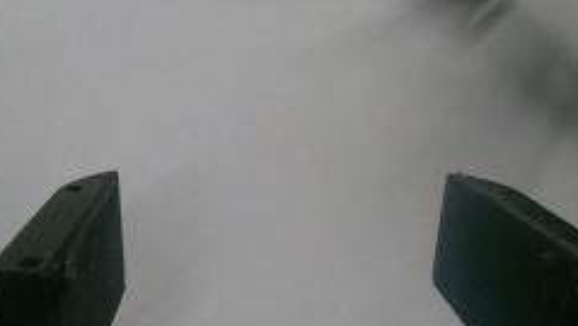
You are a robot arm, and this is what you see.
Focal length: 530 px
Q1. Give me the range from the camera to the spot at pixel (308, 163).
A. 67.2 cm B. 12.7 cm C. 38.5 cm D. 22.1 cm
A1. D

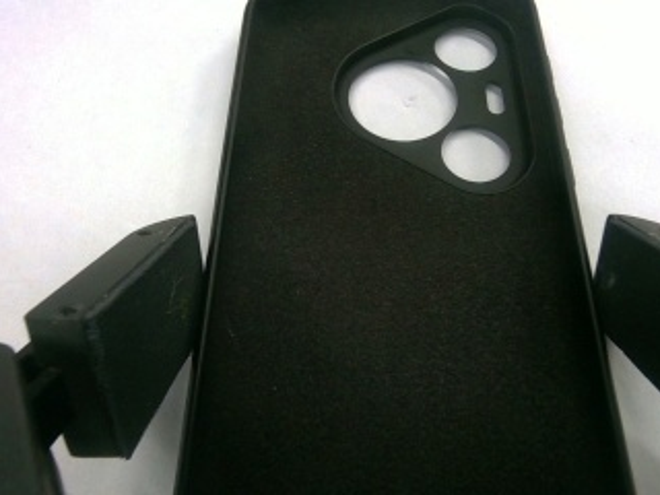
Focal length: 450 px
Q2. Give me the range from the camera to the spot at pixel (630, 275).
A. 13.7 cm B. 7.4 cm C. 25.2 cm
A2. B

